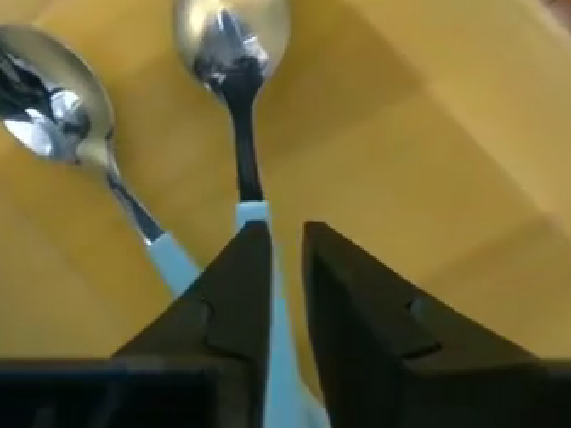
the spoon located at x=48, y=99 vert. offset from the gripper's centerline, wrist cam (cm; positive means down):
-2
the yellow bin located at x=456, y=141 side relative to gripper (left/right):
right
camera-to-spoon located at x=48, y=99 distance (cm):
13
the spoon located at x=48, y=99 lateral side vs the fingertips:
left
